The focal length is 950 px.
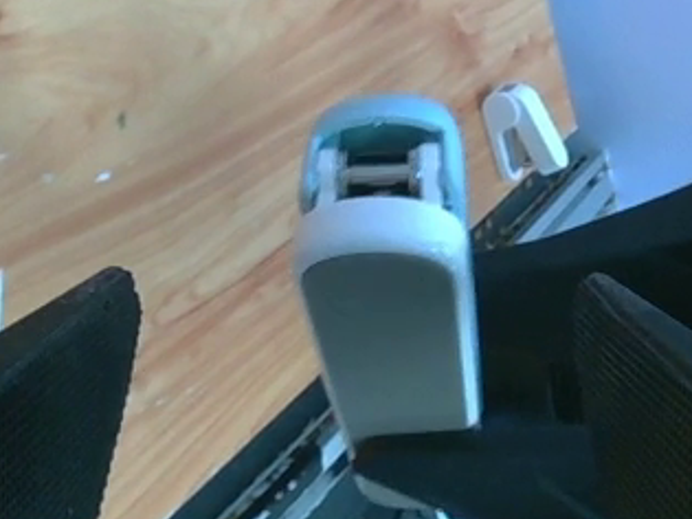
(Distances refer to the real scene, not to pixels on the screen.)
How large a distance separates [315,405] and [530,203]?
0.304 m

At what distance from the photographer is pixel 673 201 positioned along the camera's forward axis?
21.1 cm

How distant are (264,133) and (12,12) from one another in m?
0.143

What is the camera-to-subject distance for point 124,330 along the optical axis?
0.147 metres

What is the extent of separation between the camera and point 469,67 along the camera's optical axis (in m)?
0.627

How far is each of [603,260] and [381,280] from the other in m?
0.076

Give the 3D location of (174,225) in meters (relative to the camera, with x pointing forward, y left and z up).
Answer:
(0.402, 0.072, 0.015)

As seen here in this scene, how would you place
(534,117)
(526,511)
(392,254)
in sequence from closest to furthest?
(392,254), (526,511), (534,117)

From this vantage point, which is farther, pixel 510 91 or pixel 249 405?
pixel 510 91

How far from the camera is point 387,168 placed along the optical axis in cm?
16.2

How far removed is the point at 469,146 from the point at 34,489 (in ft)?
1.758

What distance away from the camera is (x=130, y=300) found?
0.495 feet

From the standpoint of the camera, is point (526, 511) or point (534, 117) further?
point (534, 117)

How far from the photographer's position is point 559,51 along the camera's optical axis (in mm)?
756

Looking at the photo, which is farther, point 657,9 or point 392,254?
point 657,9

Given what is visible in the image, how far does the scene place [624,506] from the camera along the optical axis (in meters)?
0.124

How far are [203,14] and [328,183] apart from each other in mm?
284

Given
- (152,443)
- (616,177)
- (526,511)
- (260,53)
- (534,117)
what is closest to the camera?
(526,511)

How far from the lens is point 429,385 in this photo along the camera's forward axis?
18.0 cm

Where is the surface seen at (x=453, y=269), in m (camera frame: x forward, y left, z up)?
(0.152, -0.017, -0.001)

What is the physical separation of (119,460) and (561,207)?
1.541 ft

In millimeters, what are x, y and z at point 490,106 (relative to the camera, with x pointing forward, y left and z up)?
(638, -99, 104)

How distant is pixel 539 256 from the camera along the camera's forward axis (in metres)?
0.216
